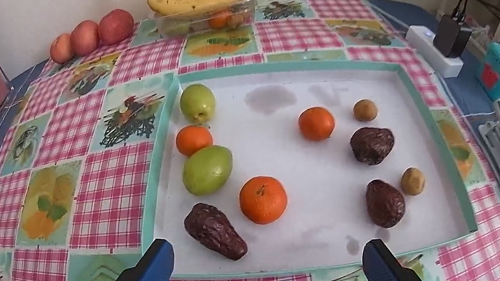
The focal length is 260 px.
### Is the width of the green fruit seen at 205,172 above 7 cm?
no

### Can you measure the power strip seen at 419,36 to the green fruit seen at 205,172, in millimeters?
about 406 mm

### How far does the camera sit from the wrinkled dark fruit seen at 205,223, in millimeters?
about 186 mm

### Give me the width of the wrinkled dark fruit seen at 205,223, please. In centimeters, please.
about 2.7 cm

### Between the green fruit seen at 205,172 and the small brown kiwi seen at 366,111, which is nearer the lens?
the green fruit

